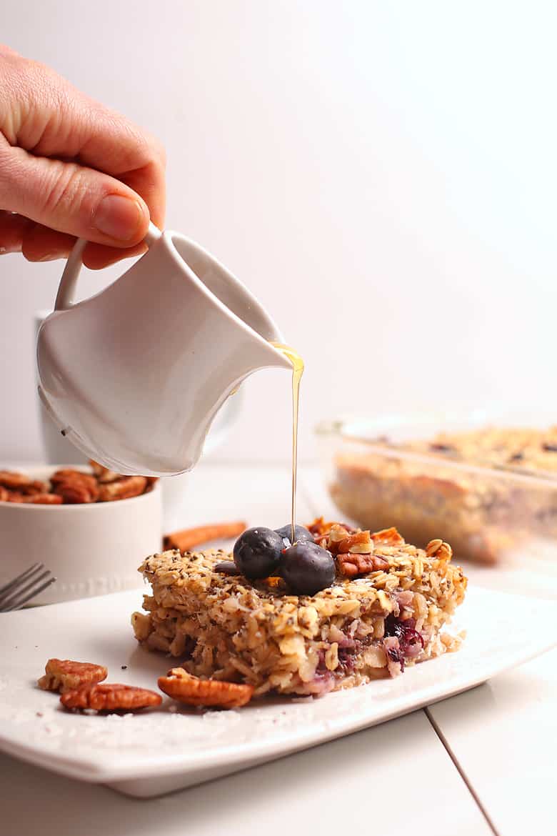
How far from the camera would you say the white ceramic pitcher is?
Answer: approximately 14.1 in
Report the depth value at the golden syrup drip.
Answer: approximately 15.8 in
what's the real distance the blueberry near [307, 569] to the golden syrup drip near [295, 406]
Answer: approximately 2.2 in
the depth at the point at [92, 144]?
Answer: approximately 15.6 in
